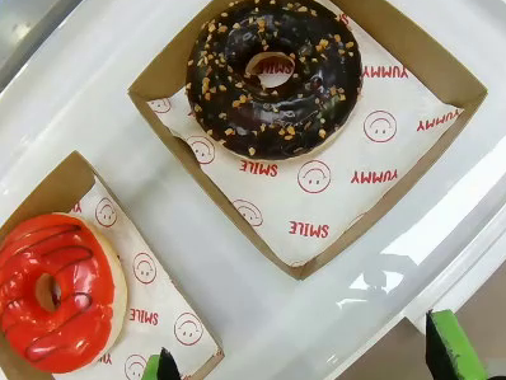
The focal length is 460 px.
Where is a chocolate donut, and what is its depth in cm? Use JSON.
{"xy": [281, 121], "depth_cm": 21.8}
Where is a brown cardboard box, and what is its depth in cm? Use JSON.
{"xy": [66, 184], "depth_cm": 26.3}
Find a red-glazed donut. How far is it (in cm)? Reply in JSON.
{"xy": [64, 339], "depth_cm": 23.5}
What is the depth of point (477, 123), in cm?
22.2
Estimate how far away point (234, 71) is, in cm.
22.4
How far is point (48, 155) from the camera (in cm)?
29.0
